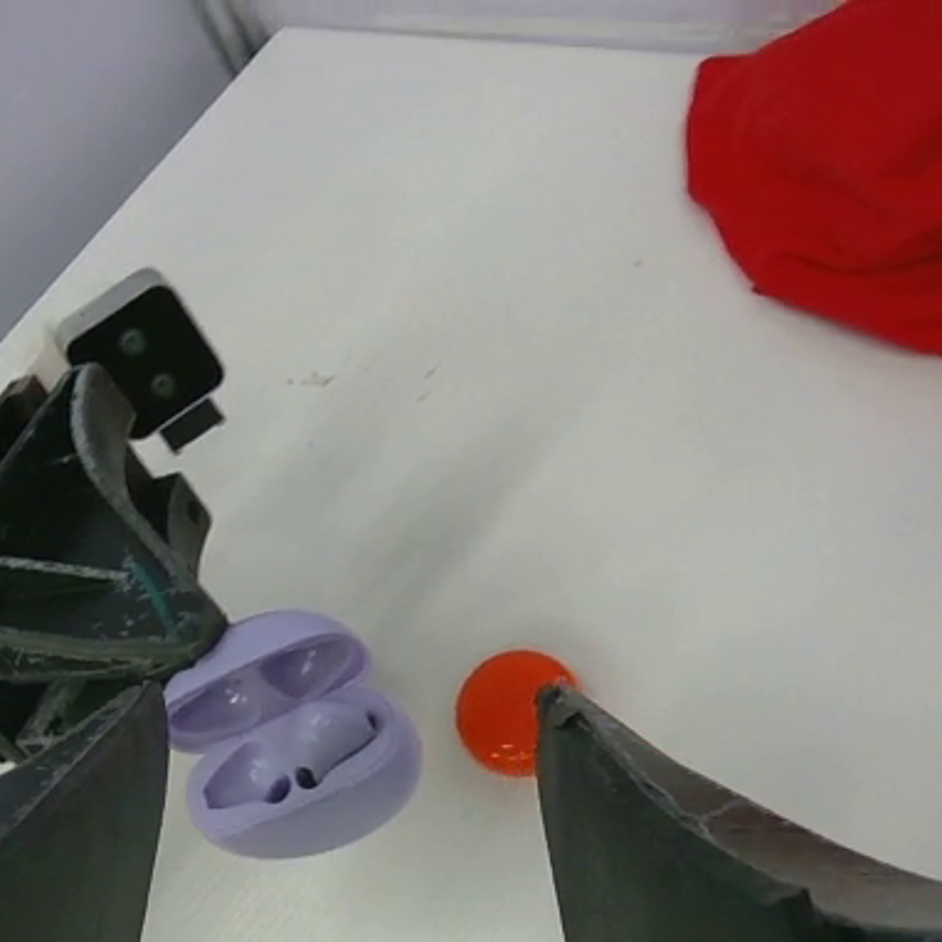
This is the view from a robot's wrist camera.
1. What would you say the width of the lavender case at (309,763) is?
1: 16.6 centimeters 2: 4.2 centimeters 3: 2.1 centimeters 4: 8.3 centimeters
2
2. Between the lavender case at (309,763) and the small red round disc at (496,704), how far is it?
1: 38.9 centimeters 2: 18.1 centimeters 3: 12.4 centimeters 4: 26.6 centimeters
2
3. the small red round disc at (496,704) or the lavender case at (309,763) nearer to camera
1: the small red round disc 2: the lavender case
2
